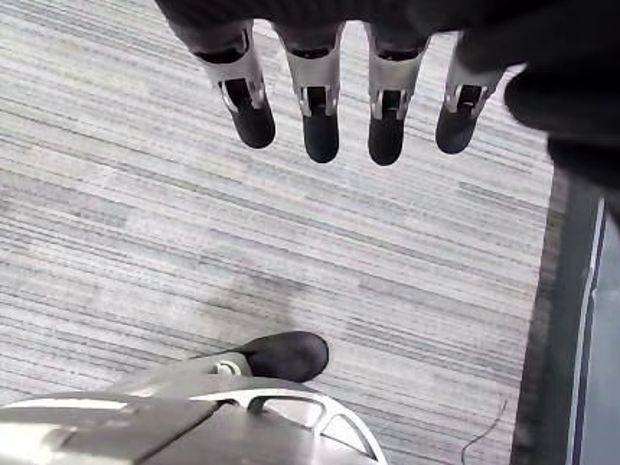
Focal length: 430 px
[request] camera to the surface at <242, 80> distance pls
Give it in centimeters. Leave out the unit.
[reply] 13.9
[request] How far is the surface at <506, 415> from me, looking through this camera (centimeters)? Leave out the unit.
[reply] 55.0
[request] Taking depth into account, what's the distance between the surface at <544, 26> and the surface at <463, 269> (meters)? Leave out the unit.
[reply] 0.574
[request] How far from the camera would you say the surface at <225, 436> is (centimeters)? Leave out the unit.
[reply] 17.1
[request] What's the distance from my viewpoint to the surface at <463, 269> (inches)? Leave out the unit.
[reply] 23.4
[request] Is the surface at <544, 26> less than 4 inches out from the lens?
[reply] yep
